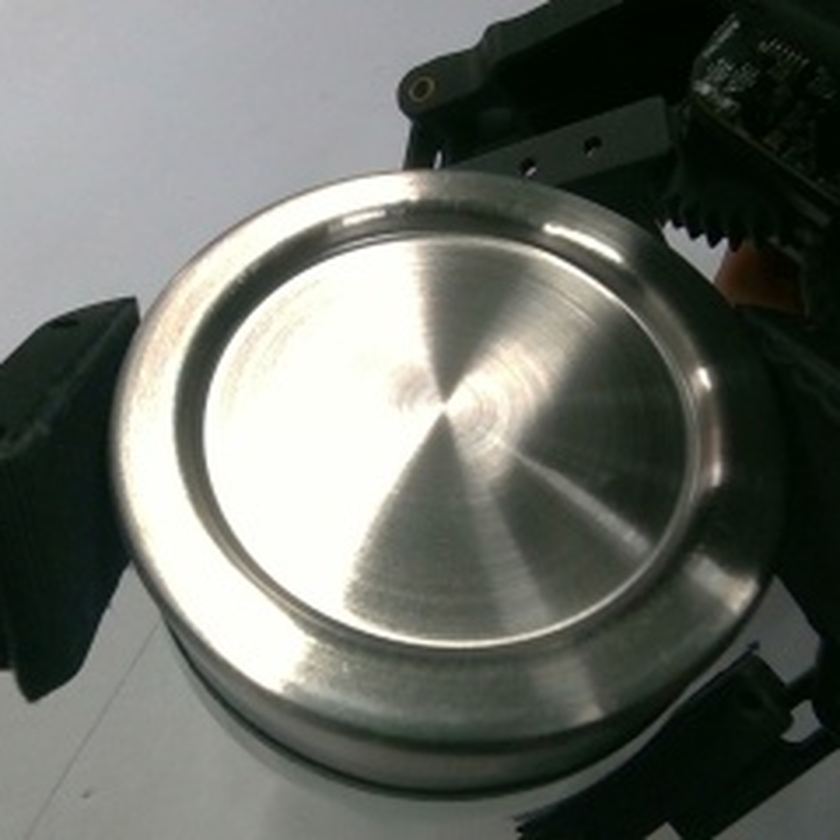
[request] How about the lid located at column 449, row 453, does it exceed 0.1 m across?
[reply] No.
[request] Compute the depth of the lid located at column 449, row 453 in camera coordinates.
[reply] 78 mm.
